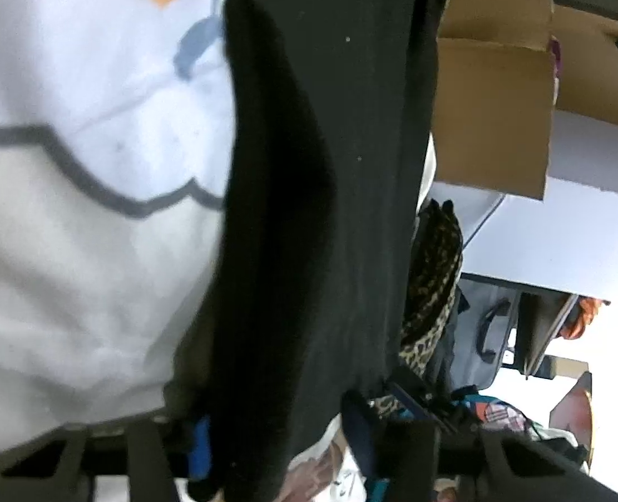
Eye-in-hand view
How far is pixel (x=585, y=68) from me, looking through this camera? Somewhere near 69.2cm.
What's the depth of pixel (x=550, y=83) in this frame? 47.1cm from the camera.
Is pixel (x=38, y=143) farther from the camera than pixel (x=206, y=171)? No.
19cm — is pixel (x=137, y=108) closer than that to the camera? Yes.
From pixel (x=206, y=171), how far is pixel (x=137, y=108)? I get 3.0cm.
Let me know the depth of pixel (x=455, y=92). Pixel (x=455, y=92) sits about 55.1cm away.
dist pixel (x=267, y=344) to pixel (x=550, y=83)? It comes to 56.0cm.
